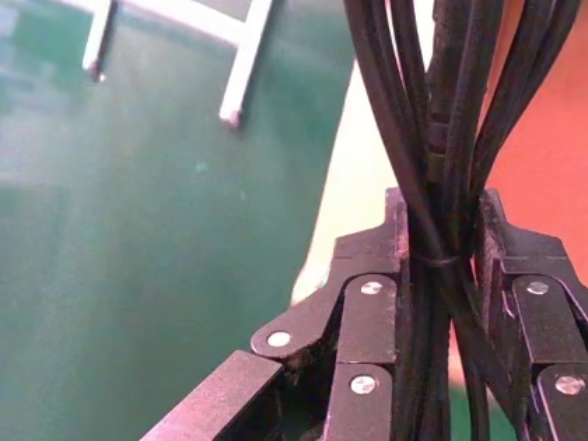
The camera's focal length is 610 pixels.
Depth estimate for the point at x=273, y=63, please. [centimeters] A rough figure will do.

47 centimeters

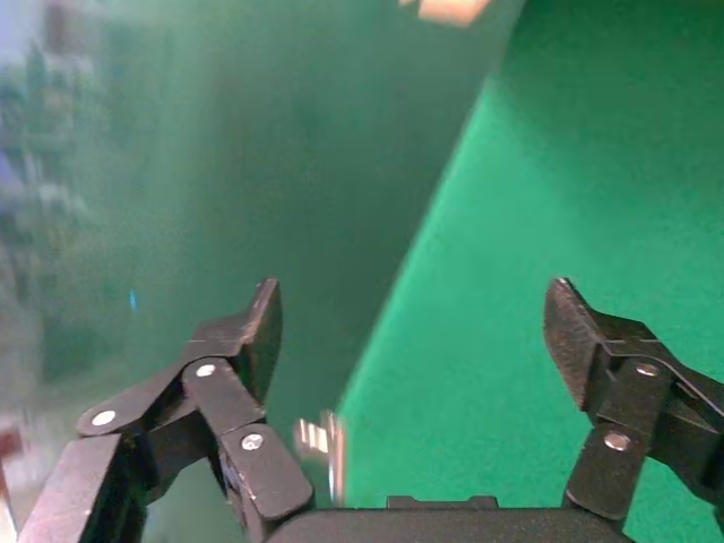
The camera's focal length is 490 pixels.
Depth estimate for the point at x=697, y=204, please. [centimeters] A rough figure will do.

22 centimeters

